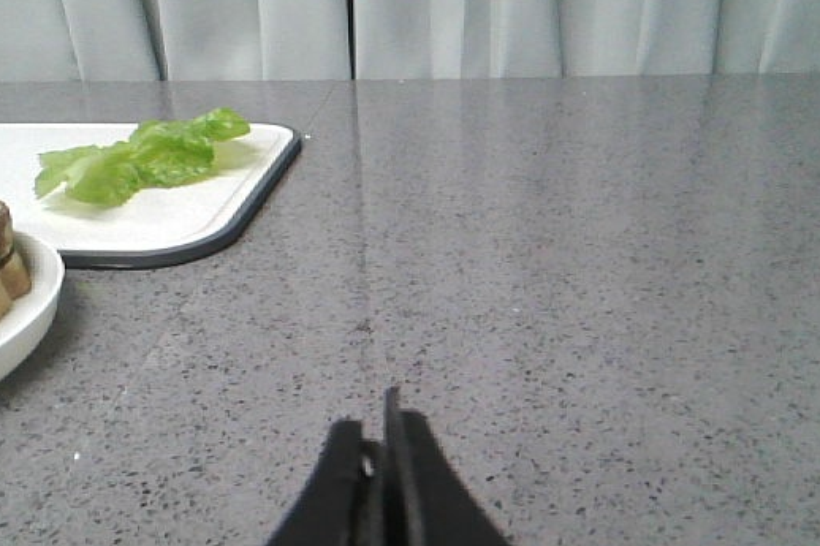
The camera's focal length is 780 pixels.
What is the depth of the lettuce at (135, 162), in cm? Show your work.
Actual size ≈ 13.8 cm
Endpoints: (37, 192), (249, 128)
Size in the image = √((249 - 37)² + (192 - 128)²) = 221 px
Depth = focal length · actual size / size in the image = 780 · 13.8 / 221 = 48.7 cm
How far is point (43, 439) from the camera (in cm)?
26.5
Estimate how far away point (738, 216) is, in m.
0.421
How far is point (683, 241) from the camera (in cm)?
39.4
